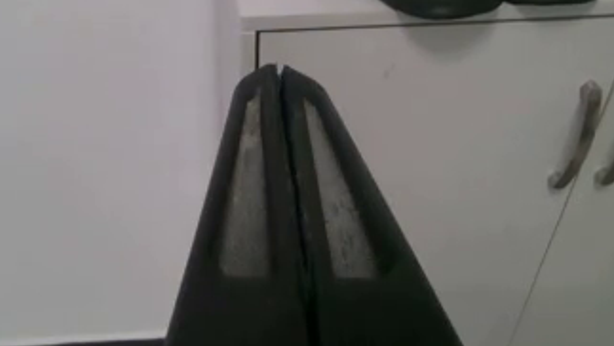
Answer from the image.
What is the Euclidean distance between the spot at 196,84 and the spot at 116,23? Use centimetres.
Approximately 11.5 centimetres

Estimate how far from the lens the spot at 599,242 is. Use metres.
Approximately 0.555 metres

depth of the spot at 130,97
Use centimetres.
Approximately 69.1 centimetres

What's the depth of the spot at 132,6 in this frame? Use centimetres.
Approximately 62.4 centimetres

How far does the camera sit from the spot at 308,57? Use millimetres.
Approximately 373 millimetres

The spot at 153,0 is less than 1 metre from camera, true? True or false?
True

